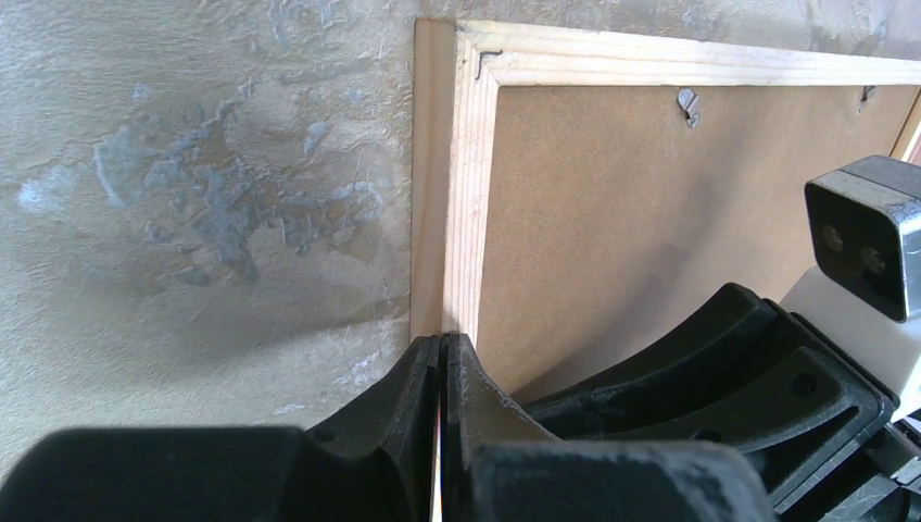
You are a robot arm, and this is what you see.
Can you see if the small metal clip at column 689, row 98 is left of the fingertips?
No
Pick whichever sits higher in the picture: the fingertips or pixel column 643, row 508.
The fingertips
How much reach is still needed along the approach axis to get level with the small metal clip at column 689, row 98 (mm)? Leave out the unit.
100
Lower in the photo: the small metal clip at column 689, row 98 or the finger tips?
The finger tips
